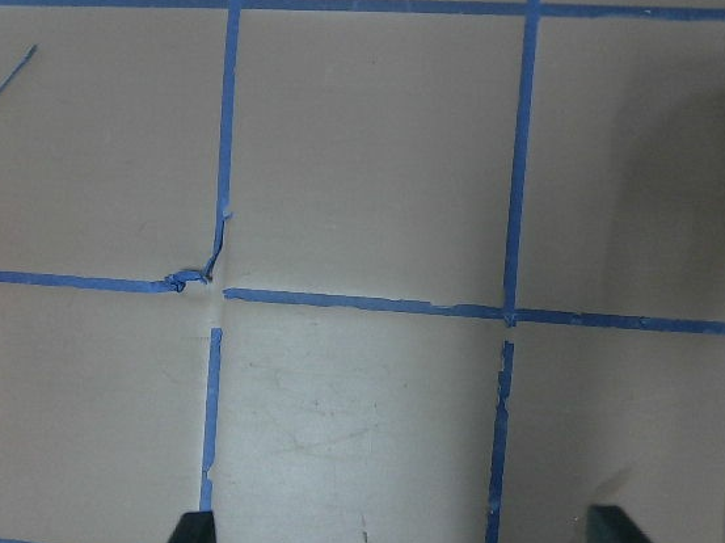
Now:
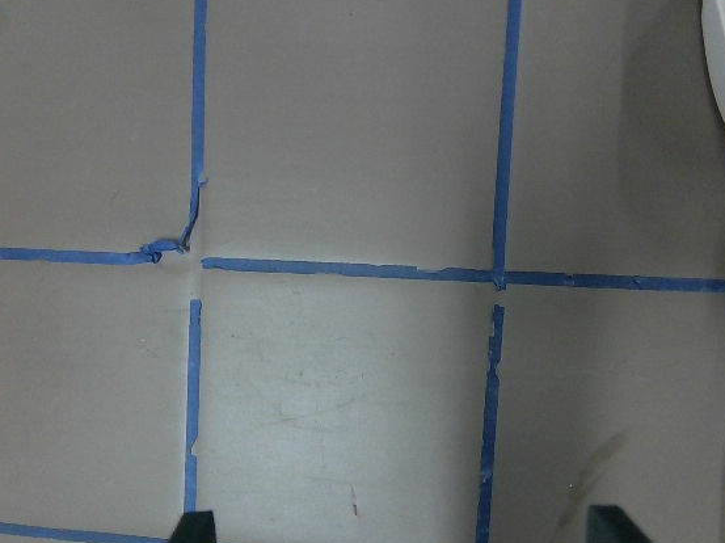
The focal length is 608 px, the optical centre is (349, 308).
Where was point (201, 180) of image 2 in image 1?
[225, 214]
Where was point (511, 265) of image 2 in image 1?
[522, 303]
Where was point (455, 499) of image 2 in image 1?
[463, 529]
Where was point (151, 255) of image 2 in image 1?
[175, 284]
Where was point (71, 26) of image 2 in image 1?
[107, 66]
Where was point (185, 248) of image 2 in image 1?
[208, 279]
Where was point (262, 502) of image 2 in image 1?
[275, 528]
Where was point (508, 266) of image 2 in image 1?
[518, 304]
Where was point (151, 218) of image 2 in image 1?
[176, 249]
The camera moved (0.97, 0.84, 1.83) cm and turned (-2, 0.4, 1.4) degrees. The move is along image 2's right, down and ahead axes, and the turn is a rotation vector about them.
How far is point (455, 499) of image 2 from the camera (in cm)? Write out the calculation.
Match in image 1: (463, 529)
Lens distortion: small
Without the rotation = (463, 529) rotated by (2, -0.4, -1.4) degrees = (462, 502)
Disparity in x = 462 - 455 = 7 px, too small to triangulate
Estimated depth ≈ 48.4 cm
